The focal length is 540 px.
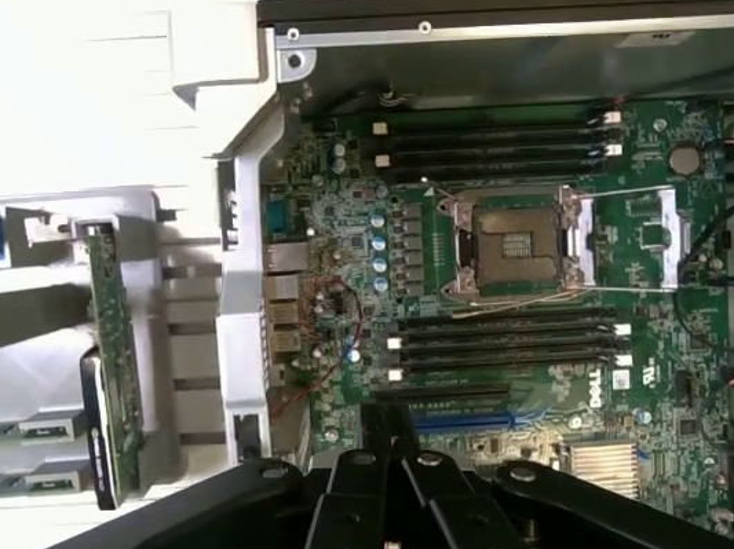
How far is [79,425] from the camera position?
1.144 feet

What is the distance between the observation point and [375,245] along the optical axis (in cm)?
35.3

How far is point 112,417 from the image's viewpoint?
29.4 cm

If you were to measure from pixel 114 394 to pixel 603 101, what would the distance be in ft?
1.153

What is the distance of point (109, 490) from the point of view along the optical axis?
0.292 m

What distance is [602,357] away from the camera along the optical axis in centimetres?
36.8

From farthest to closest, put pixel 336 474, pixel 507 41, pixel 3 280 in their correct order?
pixel 3 280
pixel 507 41
pixel 336 474

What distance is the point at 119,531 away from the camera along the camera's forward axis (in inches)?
3.24

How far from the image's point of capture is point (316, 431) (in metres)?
0.366

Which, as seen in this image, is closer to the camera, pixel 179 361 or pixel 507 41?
pixel 507 41

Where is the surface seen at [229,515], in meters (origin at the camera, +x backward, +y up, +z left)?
(-0.090, -0.041, 0.023)

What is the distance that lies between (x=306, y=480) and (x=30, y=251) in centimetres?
31.8

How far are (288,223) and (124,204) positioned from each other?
11.6 centimetres

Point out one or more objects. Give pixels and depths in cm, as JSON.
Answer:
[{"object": "processor socket", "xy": [508, 242], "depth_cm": 36.3}]

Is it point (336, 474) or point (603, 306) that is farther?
point (603, 306)

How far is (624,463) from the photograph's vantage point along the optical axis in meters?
0.370

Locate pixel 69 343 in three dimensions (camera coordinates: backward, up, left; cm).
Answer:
(-35.9, -4.7, 20.3)

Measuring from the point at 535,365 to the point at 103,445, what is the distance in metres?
0.271
